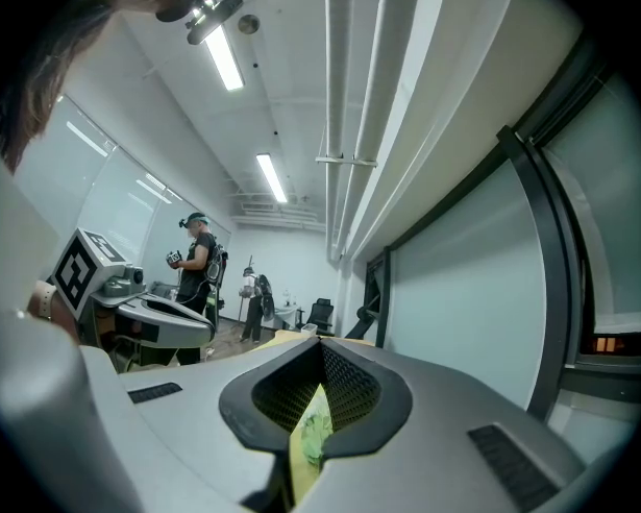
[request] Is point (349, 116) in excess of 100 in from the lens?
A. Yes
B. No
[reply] B
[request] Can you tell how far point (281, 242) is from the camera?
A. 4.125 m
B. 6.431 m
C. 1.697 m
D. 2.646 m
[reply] A
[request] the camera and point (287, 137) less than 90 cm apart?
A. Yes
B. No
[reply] B
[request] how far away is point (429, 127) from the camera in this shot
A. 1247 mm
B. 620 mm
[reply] B
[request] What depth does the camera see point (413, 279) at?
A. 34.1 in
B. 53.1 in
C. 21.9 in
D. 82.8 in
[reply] B
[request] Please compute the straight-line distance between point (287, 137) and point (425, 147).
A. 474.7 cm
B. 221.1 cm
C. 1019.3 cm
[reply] B
